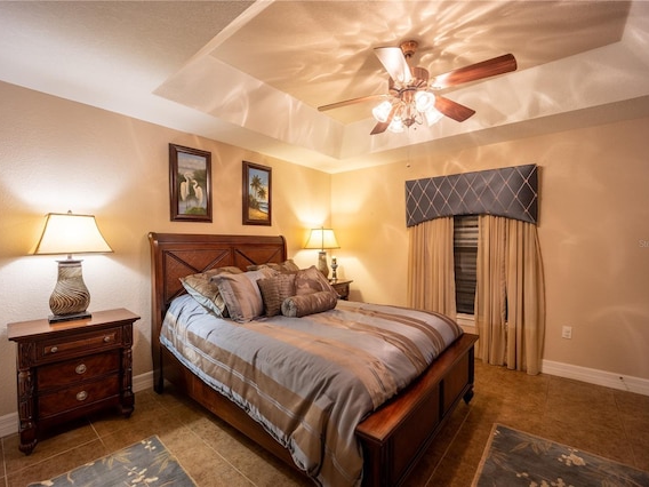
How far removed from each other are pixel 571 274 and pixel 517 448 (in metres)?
1.93

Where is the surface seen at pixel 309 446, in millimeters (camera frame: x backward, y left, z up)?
(-1451, 76, -957)

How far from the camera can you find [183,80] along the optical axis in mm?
2457

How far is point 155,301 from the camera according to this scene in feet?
9.17

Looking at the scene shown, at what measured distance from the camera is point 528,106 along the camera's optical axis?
289cm

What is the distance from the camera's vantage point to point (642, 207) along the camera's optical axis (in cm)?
285

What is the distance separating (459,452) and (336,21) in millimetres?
2988

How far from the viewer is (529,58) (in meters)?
2.70

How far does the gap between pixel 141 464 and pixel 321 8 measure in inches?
122

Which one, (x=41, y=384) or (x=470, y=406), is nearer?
(x=41, y=384)

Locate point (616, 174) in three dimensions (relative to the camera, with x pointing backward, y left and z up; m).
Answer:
(-2.95, -2.69, 0.64)

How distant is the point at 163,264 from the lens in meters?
2.86

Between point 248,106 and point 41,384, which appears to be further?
point 248,106

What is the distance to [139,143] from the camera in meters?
2.83

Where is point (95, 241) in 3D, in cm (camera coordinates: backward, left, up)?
(-224, 172, 1)

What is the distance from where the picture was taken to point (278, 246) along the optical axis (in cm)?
402

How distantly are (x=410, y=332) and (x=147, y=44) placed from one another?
2510 millimetres

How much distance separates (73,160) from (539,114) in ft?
13.2

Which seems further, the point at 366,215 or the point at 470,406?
the point at 366,215

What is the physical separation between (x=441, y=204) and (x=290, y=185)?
6.59 feet

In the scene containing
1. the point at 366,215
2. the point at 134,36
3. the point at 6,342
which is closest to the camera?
the point at 134,36

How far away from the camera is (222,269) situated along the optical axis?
10.0ft

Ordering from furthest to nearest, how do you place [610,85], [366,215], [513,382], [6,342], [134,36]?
[366,215] → [513,382] → [610,85] → [6,342] → [134,36]
